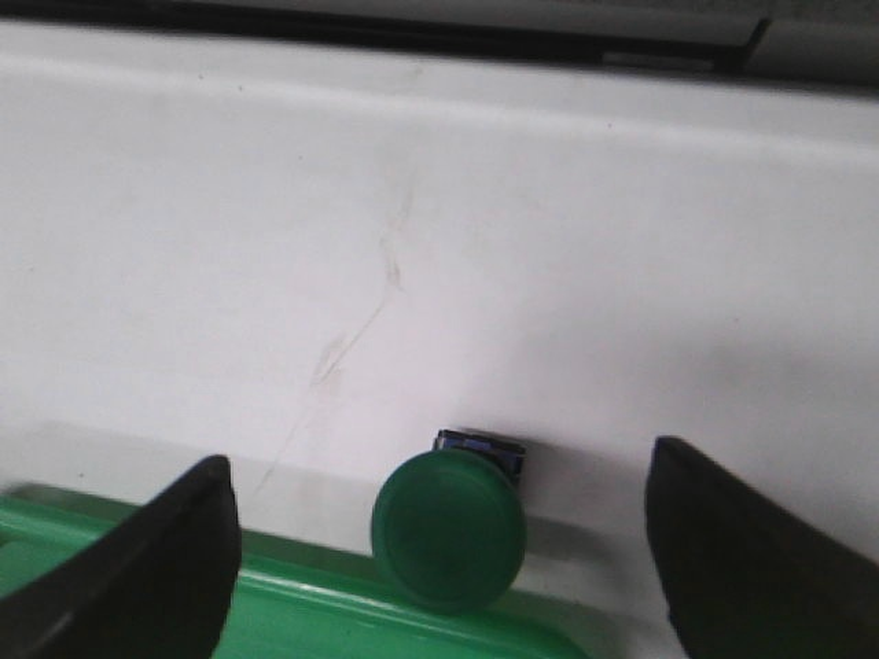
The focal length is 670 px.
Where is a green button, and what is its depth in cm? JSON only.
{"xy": [447, 514], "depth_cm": 16.5}
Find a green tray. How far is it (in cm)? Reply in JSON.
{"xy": [300, 611], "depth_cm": 23.8}
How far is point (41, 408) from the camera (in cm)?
26.5
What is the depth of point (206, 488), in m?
0.10
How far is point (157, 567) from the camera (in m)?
0.09
